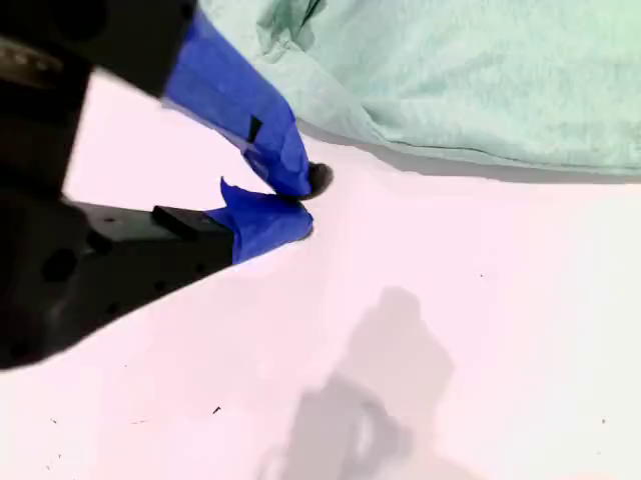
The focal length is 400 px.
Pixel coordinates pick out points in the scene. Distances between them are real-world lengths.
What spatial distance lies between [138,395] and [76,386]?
0.220 ft

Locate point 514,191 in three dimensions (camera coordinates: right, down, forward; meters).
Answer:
(0.065, -0.019, 0.134)

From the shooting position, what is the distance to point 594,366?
0.109 m

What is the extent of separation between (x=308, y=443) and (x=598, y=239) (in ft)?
0.401

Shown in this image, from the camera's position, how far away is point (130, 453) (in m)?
0.207

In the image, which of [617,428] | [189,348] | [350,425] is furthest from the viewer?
[189,348]

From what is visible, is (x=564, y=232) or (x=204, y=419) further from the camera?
(x=204, y=419)

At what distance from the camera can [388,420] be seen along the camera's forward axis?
0.453 ft

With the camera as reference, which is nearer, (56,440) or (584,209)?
(584,209)

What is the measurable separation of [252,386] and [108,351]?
0.126 metres

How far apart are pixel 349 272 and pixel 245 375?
0.222 feet

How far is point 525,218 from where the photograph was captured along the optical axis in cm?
13.0

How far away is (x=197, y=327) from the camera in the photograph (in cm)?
20.7

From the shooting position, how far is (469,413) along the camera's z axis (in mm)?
124

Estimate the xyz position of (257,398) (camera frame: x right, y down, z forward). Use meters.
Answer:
(-0.029, 0.067, 0.171)

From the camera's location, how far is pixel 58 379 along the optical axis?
0.265 metres

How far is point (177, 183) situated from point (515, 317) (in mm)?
208

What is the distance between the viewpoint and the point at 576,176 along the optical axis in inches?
4.89

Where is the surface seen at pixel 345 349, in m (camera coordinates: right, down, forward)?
(0.008, 0.041, 0.155)

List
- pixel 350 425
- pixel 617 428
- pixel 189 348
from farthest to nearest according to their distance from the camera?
pixel 189 348 → pixel 350 425 → pixel 617 428

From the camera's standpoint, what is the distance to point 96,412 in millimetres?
234

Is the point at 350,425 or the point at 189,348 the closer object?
the point at 350,425

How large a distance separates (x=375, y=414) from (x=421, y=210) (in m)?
0.078
